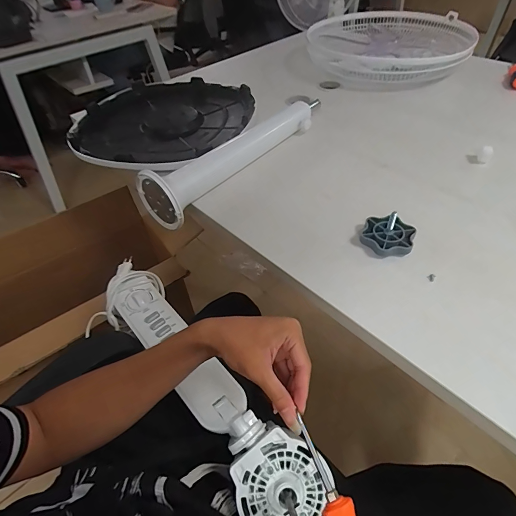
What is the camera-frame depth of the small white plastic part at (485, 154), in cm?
63.6
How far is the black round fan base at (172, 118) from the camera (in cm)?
77.7
